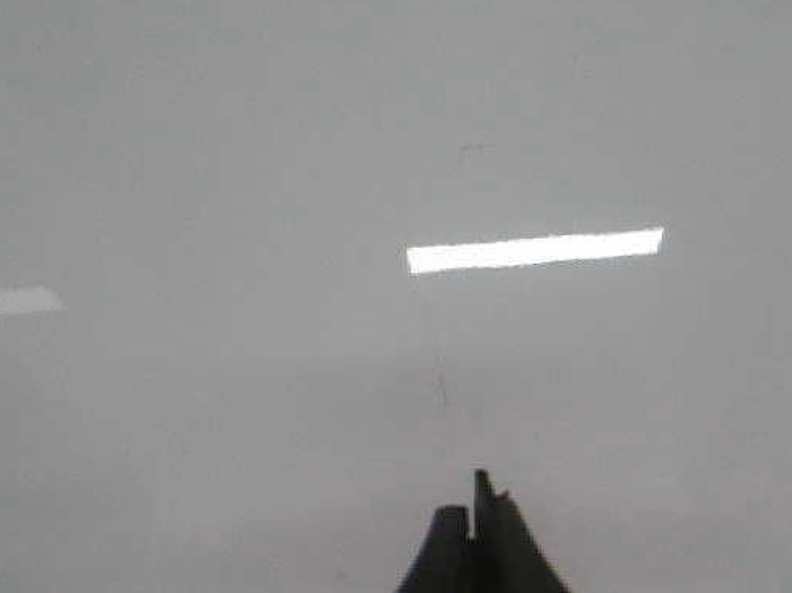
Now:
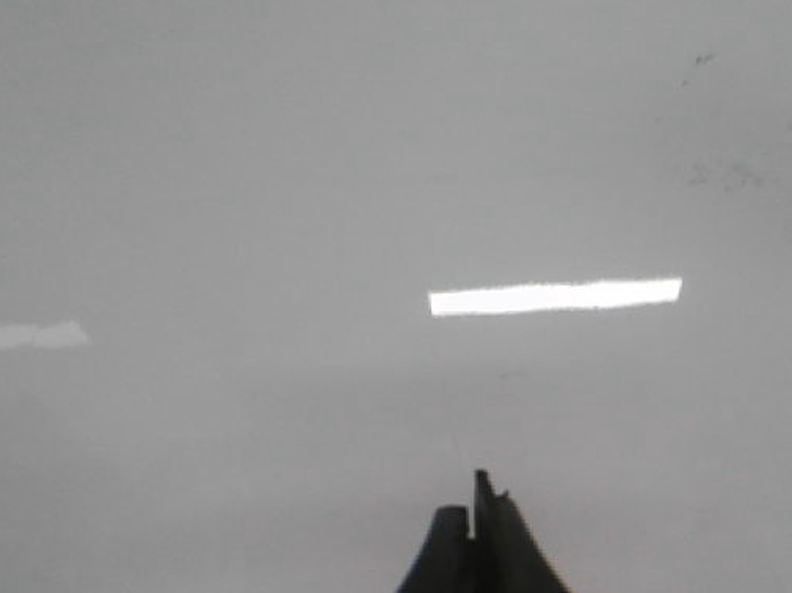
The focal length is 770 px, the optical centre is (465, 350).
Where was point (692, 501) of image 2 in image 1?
[691, 291]
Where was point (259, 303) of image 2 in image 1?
[167, 75]
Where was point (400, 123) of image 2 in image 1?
out of view
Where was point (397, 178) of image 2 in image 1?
out of view
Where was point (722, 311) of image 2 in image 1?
[726, 62]
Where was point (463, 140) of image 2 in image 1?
out of view
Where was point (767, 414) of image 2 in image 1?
[780, 184]
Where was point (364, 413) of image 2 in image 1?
[298, 204]
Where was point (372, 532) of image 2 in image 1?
[312, 346]
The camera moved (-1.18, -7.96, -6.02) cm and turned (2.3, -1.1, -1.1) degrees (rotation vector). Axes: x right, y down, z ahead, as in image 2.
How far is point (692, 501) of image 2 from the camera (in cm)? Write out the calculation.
Same point in image 1: (691, 291)
Lens distortion: small
Corrected for the turn = (691, 291) rotated by (-2.3, 1.1, 1.1) degrees = (707, 326)
Parallax in y = 326 - 501 = -175 px
Pixels from centre = 326 - 350 = -24 px
Depth = (focal length * move down - pixels from centre * move ahead) / parallax = (770 * (-7.96) - (-24) * (-6.02)) / (-175) = (-6129.2 - 144.48) / (-175) = -6273.68 / (-175) = 35.8 cm
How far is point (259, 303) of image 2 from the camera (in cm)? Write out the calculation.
Same point in image 1: (167, 75)
Lens distortion: small
Corrected for the turn = (167, 75) rotated by (-2.3, 1.1, 1.1) degrees = (193, 106)
Parallax in y = 106 - 303 = -197 px
Pixels from centre = 106 - 350 = -244 px
Depth = (focal length * move down - pixels from centre * move ahead) / parallax = (770 * (-7.96) - (-244) * (-6.02)) / (-197) = (-6129.2 - 1468.88) / (-197) = -7598.08 / (-197) = 38.6 cm
